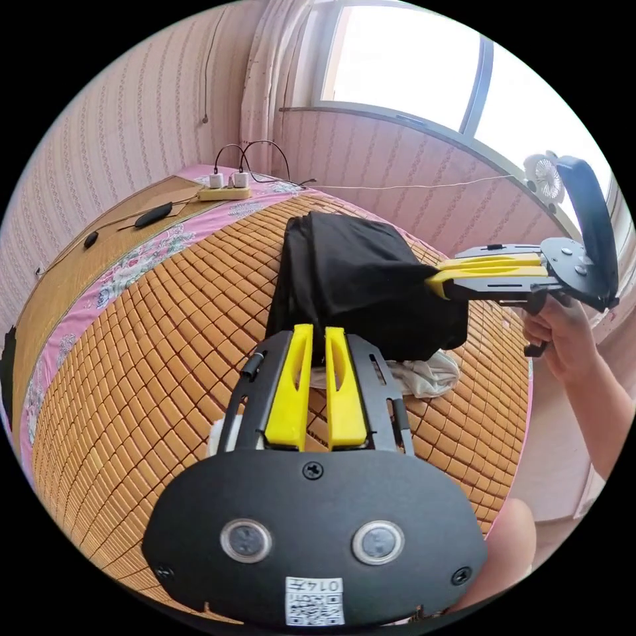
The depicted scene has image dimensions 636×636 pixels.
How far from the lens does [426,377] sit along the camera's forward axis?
259 millimetres

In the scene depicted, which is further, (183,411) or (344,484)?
(183,411)

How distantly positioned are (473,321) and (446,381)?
0.795 ft

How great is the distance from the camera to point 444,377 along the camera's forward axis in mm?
258

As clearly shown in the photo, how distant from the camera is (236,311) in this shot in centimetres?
30.9

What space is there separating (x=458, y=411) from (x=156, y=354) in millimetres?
539

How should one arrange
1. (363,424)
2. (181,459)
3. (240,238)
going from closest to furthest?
(363,424)
(181,459)
(240,238)

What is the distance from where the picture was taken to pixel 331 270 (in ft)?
0.827

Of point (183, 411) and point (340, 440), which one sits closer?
point (340, 440)

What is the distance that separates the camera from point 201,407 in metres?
0.219

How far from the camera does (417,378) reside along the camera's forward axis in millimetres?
256

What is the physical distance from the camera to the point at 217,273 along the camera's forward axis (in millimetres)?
352

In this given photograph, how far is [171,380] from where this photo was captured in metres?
0.228

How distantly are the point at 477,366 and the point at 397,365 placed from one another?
230 millimetres

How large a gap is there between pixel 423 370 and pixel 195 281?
0.459m

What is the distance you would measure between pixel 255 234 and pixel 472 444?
0.664 m

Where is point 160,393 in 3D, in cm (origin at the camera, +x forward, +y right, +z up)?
(21.3, -25.1, -10.9)

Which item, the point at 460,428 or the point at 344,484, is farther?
the point at 460,428

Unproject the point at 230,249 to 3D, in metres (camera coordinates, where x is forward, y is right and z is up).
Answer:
(0.397, -0.222, 0.177)

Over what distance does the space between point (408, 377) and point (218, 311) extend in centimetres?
33.7

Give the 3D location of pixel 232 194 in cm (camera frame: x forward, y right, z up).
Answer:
(54.6, -33.4, 47.6)

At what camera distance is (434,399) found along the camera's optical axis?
0.269 metres

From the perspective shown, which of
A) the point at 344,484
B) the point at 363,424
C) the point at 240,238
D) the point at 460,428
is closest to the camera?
the point at 344,484
